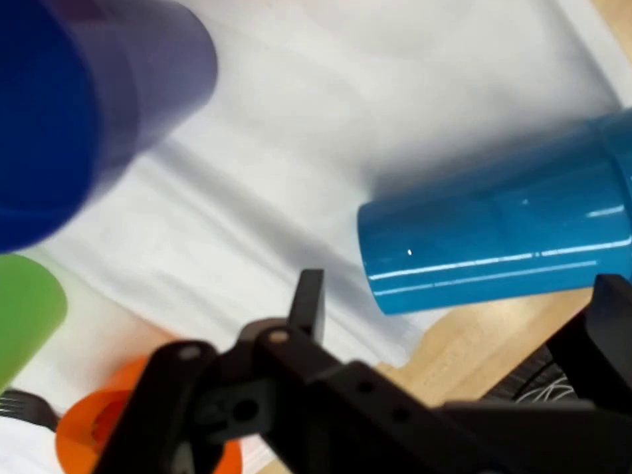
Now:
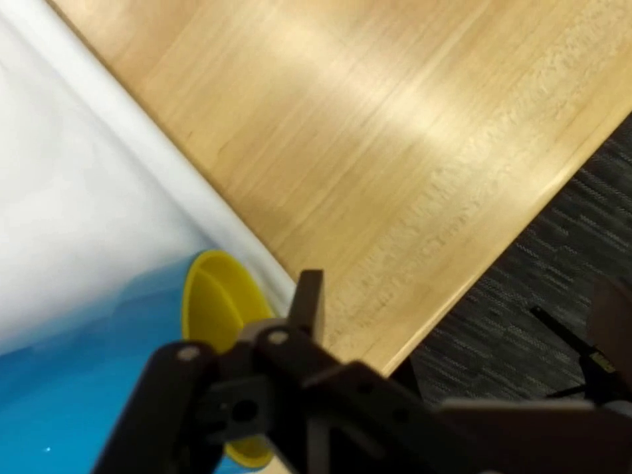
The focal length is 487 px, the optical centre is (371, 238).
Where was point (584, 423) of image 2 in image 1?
on the gripper
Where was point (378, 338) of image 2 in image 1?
out of view
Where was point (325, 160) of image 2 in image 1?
out of view
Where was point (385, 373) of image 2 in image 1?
out of view
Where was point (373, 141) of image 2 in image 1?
out of view
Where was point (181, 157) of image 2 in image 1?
out of view
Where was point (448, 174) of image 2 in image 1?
out of view
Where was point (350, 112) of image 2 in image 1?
out of view
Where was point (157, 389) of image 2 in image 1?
on the gripper
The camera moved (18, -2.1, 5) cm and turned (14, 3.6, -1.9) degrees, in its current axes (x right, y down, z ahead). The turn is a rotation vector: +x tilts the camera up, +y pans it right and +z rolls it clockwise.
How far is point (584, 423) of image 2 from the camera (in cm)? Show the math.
Same point in image 1: it moves with the camera, so can't triangulate
Estimated depth ~ 9.0 cm
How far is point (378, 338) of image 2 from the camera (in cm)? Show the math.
Same point in image 1: out of view, so can't triangulate
Estimated depth ~ 25.1 cm
